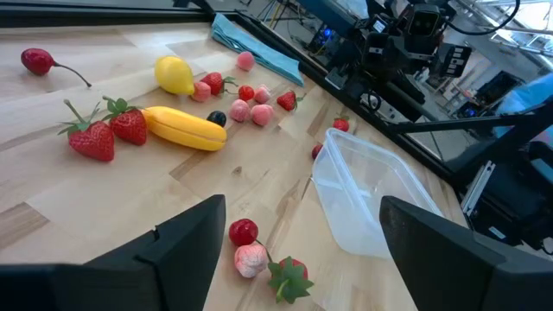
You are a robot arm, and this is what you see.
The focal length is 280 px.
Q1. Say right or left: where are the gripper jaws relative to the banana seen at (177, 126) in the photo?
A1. Right

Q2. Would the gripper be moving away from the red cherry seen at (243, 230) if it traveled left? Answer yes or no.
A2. No

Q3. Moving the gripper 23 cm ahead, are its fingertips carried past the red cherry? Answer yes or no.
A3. Yes

